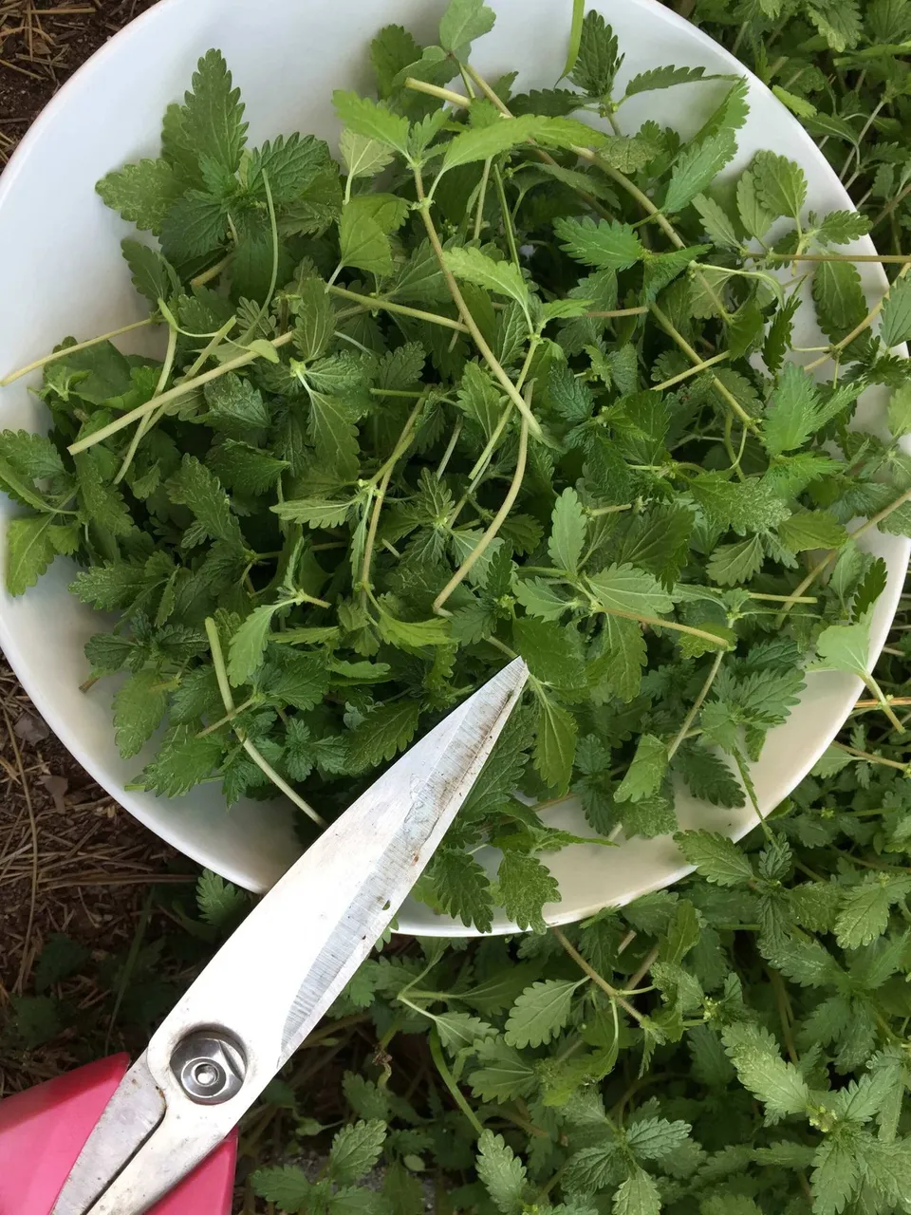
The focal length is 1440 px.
1. How wide must the gripper open to fit around the pale green stem seen at (468, 315)?
2 mm
2. Give an estimate of the distance between the pale green stem seen at (468, 315) and the green nettle leaf seen at (766, 1072).
a) 211 mm
b) 46 mm
c) 98 mm
a
3. Along whichever side is longest, how long is the pale green stem seen at (468, 315)?
a) 37 mm
b) 66 mm
b
